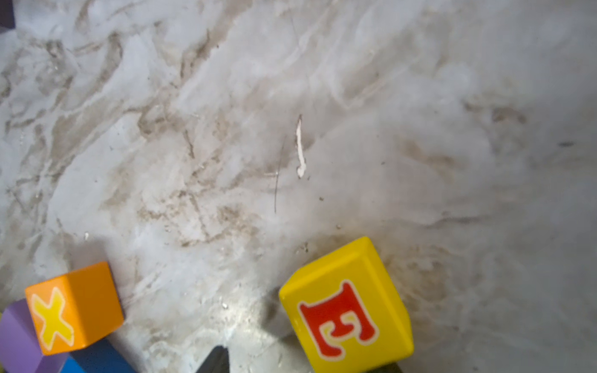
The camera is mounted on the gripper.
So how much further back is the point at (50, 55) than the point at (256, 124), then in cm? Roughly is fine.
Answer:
3 cm
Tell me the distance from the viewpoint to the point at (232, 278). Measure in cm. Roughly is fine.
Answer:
11 cm
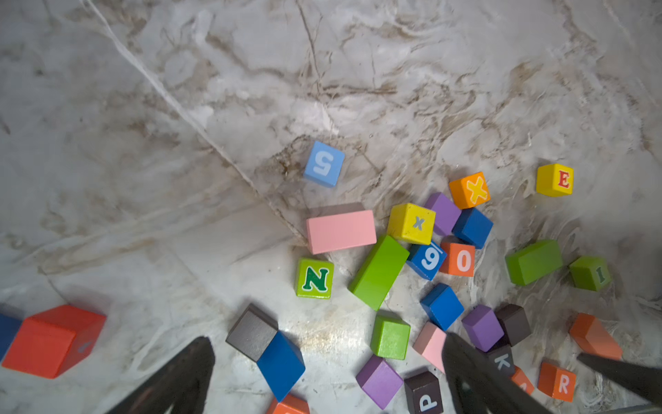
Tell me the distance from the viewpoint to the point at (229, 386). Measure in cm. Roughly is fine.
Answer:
20 cm
